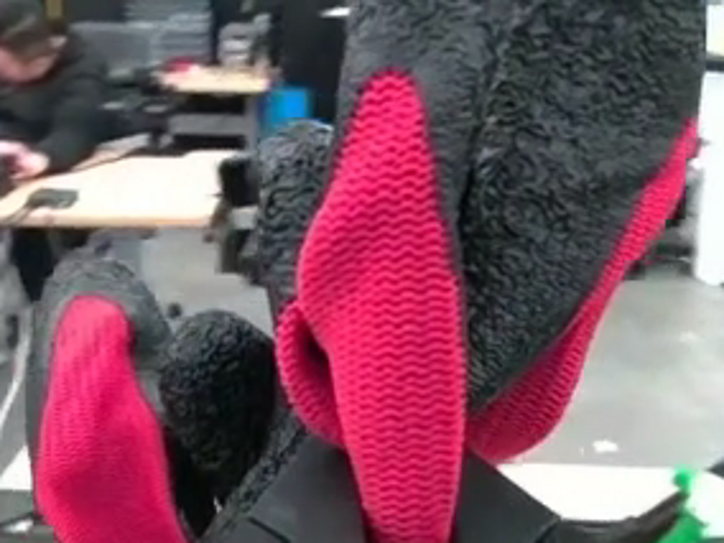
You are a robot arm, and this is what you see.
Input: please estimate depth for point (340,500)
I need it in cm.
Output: The depth is 7.8 cm.
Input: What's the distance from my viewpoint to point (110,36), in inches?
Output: That's 179.7 in.
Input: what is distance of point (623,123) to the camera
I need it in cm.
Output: Roughly 9.7 cm from the viewpoint.
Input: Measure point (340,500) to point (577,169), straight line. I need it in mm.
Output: About 46 mm, straight-line.
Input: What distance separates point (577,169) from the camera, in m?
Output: I'd estimate 0.096 m.
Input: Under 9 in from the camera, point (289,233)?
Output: Yep
